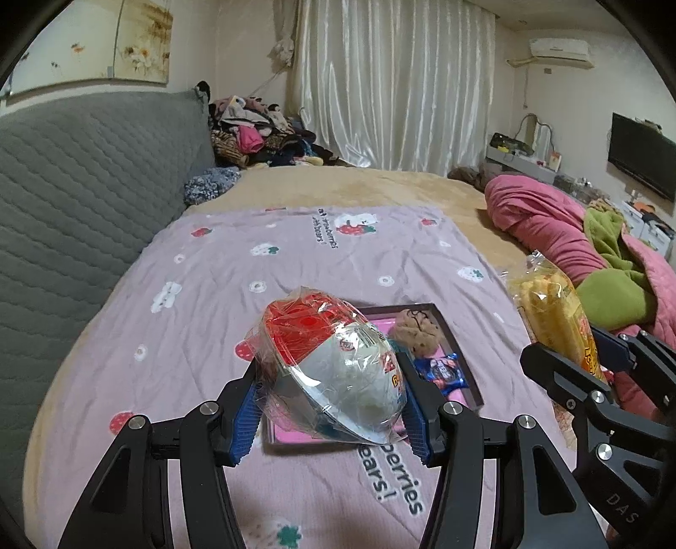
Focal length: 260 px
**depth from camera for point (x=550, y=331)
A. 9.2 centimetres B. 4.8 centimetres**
A. 9.2 centimetres

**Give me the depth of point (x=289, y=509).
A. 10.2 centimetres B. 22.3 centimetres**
B. 22.3 centimetres

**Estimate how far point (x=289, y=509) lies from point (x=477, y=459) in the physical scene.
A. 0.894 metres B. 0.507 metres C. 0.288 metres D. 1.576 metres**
C. 0.288 metres

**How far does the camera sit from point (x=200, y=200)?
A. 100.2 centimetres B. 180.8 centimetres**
A. 100.2 centimetres

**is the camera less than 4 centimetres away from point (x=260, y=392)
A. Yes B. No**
B. No

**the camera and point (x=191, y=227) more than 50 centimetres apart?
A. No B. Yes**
B. Yes

